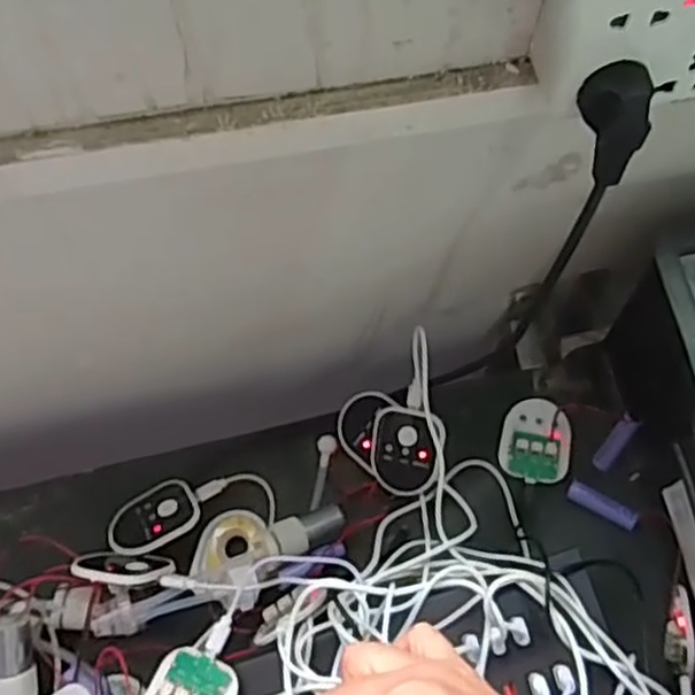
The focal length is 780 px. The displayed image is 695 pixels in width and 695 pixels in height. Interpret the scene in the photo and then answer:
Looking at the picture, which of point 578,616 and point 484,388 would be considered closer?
point 578,616

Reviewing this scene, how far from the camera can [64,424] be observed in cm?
66.9

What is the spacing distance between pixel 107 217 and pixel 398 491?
0.867ft

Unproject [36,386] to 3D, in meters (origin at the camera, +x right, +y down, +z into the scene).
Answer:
(-0.228, 0.027, 0.609)

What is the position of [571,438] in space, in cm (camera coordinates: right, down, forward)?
(16.3, 6.6, 56.2)

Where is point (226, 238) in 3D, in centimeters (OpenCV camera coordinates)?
(-6.9, -6.3, 45.3)

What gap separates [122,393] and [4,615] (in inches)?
7.22

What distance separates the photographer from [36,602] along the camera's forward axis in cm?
54.8

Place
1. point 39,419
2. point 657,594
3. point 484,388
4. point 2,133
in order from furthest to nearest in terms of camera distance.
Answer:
point 39,419
point 484,388
point 657,594
point 2,133

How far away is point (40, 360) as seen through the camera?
0.565 meters

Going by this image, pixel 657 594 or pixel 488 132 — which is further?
pixel 657 594

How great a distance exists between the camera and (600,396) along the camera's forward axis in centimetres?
58.1

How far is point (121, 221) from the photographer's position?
42.7cm

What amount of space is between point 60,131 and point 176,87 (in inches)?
2.13

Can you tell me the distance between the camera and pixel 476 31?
340 mm

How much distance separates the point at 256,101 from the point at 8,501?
36.9 centimetres

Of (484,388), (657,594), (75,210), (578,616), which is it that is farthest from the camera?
(484,388)

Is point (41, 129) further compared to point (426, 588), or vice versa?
point (426, 588)

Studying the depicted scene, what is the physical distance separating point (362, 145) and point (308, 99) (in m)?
0.039

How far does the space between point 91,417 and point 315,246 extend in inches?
11.97

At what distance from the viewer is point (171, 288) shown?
495mm

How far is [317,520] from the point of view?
0.550 metres

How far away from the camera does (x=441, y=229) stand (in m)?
0.501
